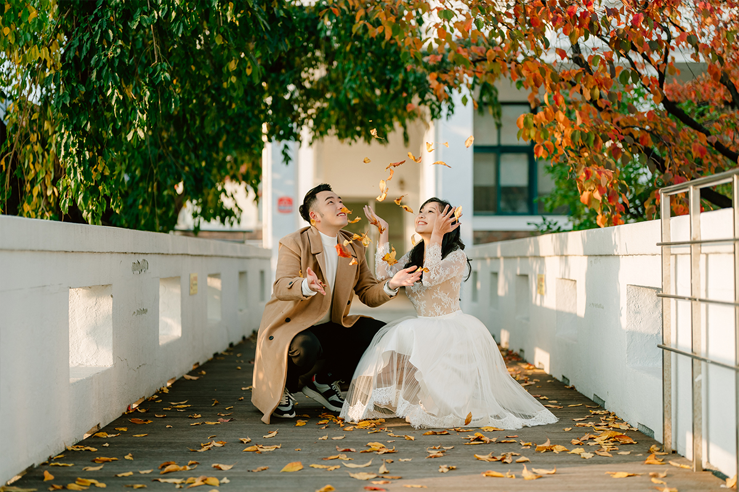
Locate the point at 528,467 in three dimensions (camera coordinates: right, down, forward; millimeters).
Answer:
(846, 1185, 3562)

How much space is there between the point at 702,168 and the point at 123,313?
16.3ft

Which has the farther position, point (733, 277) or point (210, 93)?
point (210, 93)

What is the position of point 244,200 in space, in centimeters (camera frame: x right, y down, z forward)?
(-316, -115, 1694)

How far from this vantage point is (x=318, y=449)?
396 centimetres

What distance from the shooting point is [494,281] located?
1031 centimetres

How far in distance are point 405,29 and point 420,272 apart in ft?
9.41

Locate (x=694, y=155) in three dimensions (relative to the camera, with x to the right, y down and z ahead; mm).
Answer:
(2715, -759, 5578)

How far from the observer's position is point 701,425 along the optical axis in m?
3.46

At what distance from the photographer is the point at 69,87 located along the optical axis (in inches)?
203

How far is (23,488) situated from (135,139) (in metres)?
2.84

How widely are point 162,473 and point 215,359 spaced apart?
14.7 ft

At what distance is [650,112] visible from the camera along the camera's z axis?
5.73 meters

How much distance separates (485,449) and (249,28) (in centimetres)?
412

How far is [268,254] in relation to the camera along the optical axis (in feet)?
42.4

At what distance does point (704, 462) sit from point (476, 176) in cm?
1306

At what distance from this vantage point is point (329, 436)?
4.26m

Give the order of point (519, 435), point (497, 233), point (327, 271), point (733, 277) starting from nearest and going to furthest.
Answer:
1. point (733, 277)
2. point (519, 435)
3. point (327, 271)
4. point (497, 233)

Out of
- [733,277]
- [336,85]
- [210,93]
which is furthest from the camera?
[336,85]

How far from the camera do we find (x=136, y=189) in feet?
23.6

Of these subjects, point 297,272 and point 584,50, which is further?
point 584,50

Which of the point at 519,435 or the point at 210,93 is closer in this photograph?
the point at 519,435

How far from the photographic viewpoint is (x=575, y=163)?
5.48 metres
